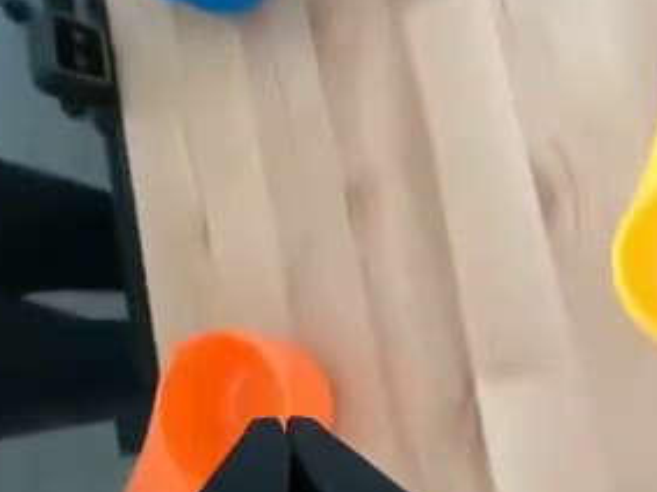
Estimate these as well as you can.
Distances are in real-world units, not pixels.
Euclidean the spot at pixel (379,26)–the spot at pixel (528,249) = 0.140 m
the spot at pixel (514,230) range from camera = 0.356 m
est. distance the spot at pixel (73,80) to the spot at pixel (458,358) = 0.296 m
